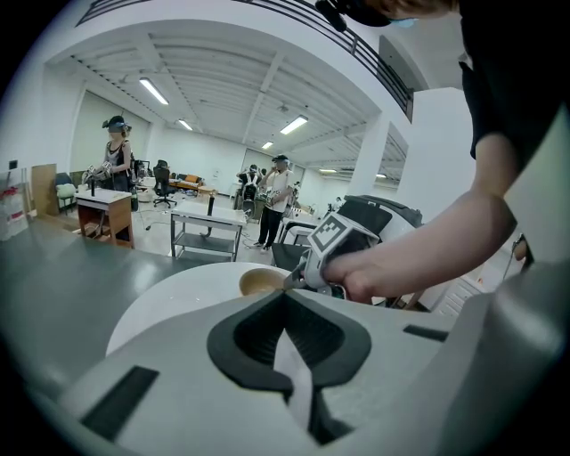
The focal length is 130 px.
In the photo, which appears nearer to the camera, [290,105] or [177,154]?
[290,105]

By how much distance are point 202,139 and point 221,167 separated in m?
1.353

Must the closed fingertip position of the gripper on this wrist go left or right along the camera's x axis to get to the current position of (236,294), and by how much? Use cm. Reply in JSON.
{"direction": "left", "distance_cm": 12.3}

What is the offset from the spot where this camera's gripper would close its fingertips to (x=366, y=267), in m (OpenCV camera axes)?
(0.097, -0.001, 0.042)

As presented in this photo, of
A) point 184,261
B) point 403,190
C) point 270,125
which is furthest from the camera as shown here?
point 270,125

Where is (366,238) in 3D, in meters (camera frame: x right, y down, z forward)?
(0.126, 0.018, 0.185)

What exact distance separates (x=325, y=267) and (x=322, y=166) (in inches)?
197.82

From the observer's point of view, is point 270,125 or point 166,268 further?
point 270,125

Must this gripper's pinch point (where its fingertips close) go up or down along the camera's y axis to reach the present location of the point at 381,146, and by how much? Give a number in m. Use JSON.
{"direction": "up", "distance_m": 1.142}

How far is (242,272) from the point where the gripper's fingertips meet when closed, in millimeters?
313

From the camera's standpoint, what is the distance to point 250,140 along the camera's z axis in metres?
4.456

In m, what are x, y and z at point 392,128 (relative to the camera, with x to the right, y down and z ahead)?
(1.703, -1.537, 1.479)

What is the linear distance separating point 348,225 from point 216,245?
4.867 feet

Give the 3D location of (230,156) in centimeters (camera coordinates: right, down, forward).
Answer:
(-206.6, -271.0, 464.0)

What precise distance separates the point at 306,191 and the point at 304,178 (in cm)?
50.1

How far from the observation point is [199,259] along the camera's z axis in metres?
1.373

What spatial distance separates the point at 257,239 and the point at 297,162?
323.4 centimetres

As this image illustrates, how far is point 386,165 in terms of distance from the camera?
3107 mm

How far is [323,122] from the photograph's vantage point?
252.1 cm

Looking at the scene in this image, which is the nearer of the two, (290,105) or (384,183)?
(290,105)

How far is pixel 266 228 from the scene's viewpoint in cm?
237.0

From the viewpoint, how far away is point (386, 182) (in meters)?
4.014

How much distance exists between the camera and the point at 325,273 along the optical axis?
7.24 inches

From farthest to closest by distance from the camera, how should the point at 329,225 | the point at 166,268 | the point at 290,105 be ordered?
the point at 290,105
the point at 166,268
the point at 329,225

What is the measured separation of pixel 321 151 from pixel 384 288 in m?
5.101

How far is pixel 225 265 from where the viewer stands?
37.3 centimetres

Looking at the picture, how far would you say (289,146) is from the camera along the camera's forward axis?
4.451m
